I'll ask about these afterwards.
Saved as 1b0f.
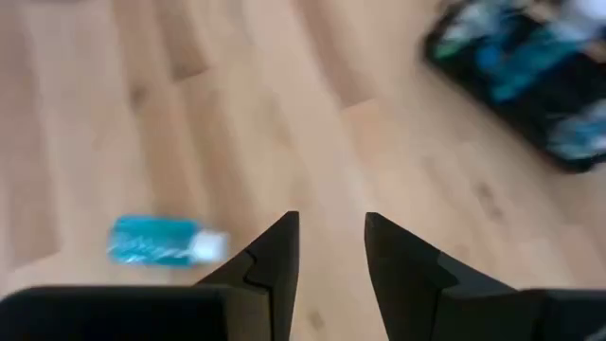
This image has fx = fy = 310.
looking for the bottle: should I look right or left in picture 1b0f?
left

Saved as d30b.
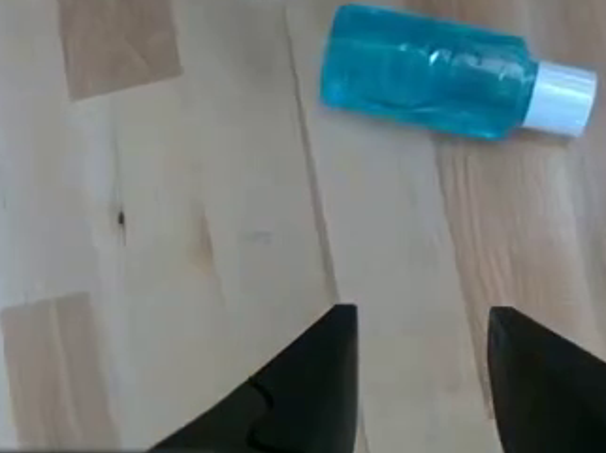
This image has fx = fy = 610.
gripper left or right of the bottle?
left

